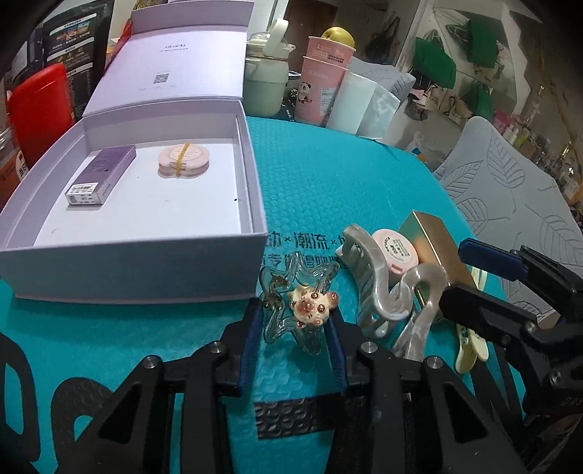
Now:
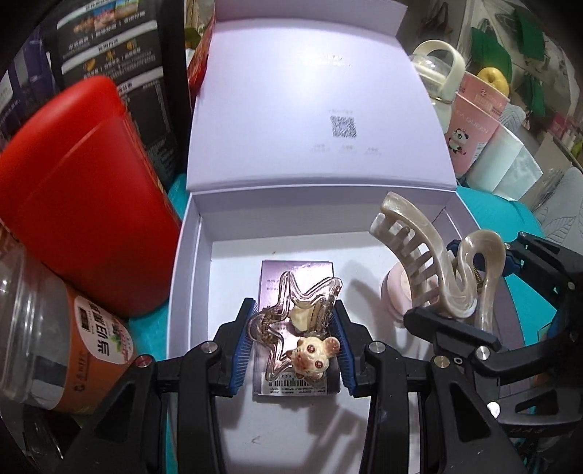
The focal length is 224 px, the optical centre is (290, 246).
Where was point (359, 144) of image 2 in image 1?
[165, 84]
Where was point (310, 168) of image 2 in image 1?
[134, 99]
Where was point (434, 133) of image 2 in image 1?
[233, 72]
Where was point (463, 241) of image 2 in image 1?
moved
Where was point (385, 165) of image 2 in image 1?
[177, 91]
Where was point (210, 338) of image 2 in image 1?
[66, 185]
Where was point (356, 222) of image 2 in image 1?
[163, 130]
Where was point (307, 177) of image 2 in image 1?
[131, 103]
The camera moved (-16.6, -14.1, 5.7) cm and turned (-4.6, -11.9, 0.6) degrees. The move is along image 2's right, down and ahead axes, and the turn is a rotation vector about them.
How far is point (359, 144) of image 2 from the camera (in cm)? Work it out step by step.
Same point in image 1: (165, 84)
Lens distortion: too large to triangulate
Estimated depth ≈ 14.6 cm
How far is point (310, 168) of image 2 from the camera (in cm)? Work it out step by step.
Same point in image 1: (134, 99)
Lens distortion: too large to triangulate
Estimated depth ≈ 14.1 cm
